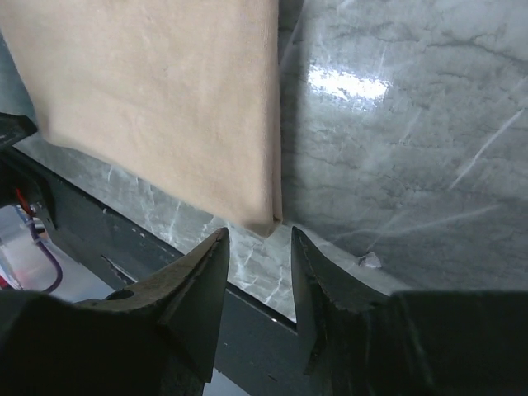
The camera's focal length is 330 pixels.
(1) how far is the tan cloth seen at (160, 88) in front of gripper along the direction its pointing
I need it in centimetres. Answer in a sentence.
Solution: The axial distance from the jaws to the tan cloth seen at (160, 88) is 6.0 centimetres.
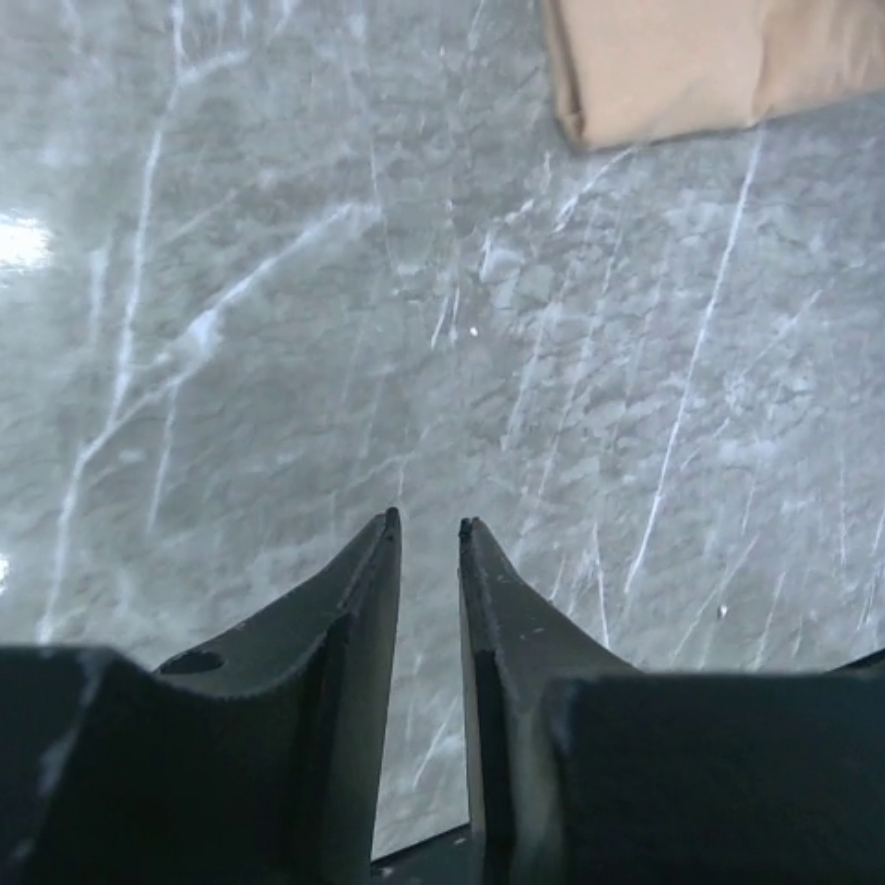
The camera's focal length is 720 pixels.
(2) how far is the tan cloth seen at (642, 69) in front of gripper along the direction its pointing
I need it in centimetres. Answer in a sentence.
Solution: The axial distance from the jaws to the tan cloth seen at (642, 69) is 29.2 centimetres.
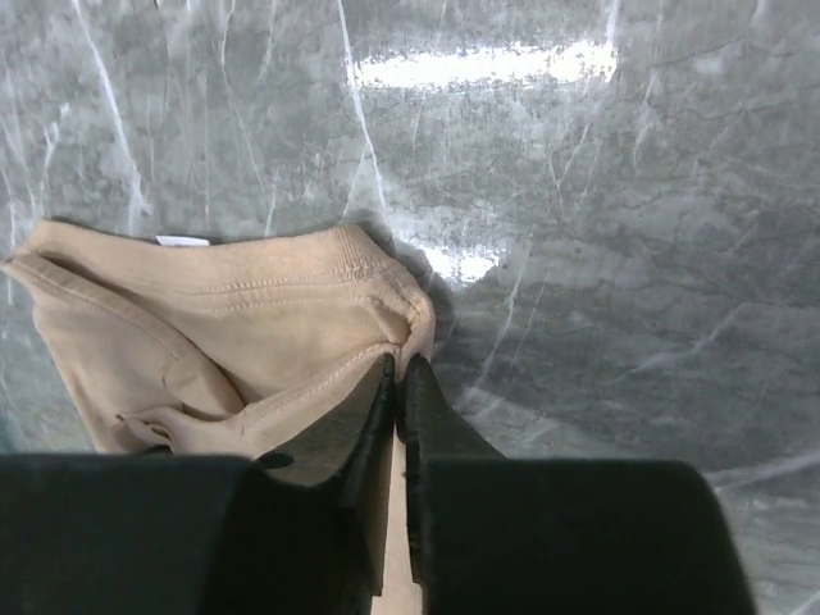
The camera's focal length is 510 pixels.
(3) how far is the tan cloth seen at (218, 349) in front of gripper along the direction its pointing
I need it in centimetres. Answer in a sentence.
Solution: The axial distance from the jaws to the tan cloth seen at (218, 349) is 3.1 centimetres.
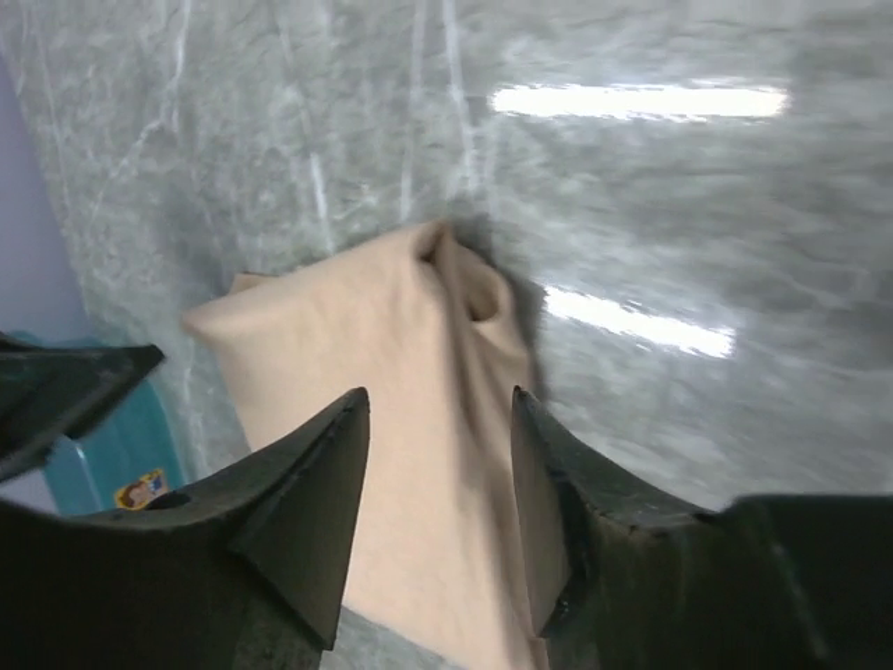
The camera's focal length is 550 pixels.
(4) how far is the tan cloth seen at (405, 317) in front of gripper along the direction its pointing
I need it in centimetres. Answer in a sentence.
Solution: The axial distance from the jaws to the tan cloth seen at (405, 317) is 6.4 centimetres.
